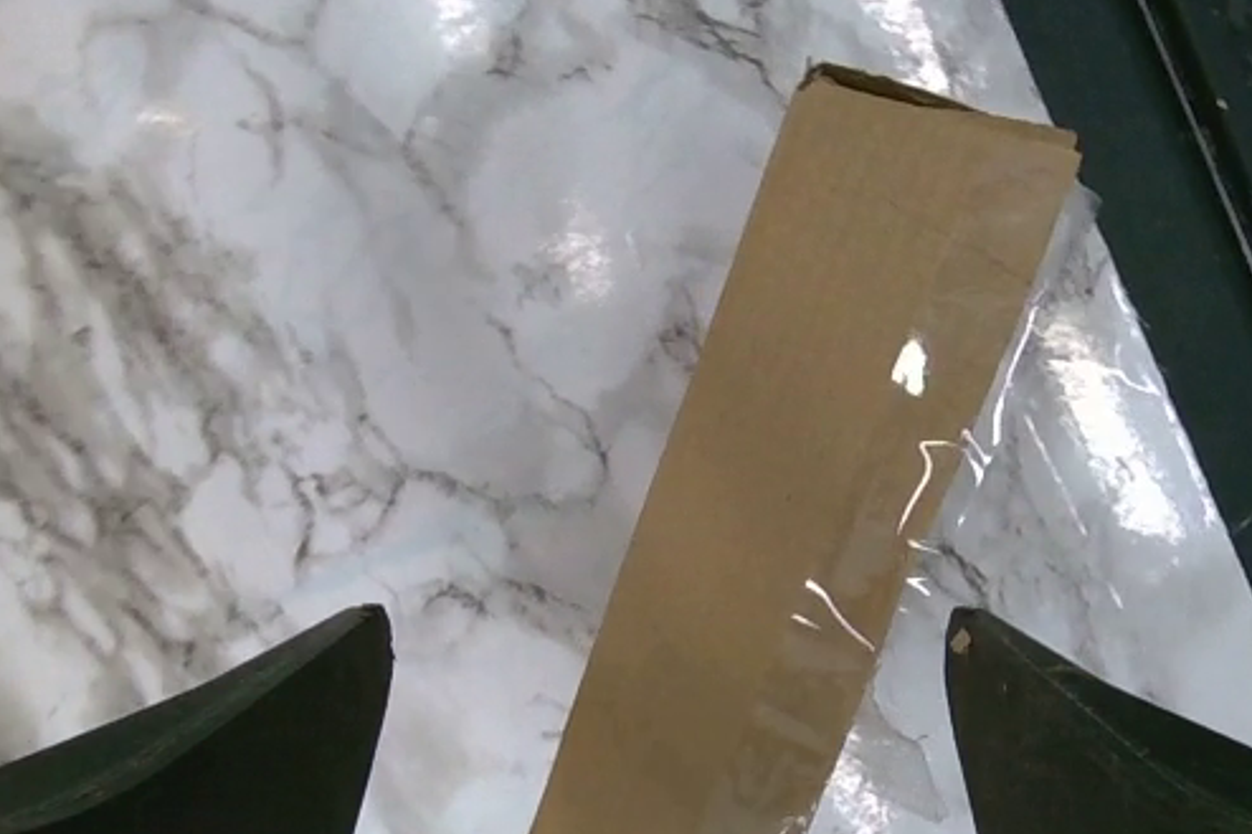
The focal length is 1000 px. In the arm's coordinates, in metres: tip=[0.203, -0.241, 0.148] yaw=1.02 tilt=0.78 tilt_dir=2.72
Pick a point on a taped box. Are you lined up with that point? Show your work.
Taped box: pixel (906, 216)
Spot straight below the gripper: (698, 588)
Offset right in the image ≈ 0.037 m
Offset up in the image ≈ 0.067 m
Image right, in the arm's axes = (cos(yaw), sin(yaw)) = (cos(1.02), sin(1.02)) = (0.523, 0.852)
Image up, in the arm's axes = (-sin(yaw), cos(yaw)) = (-0.852, 0.523)
Move = offset right · image right + offset up · image up = 0.037 · (0.523, 0.852) + 0.067 · (-0.852, 0.523) = (-0.038, 0.067) m
Goal = tip + move = (0.203, -0.241) + (-0.038, 0.067) = (0.165, -0.174) m
Distance to move = √((-0.038)² + 0.067²) = 0.077 m
Lined up (within 0.02 m)? 0.077 ≥ 0.02, so no
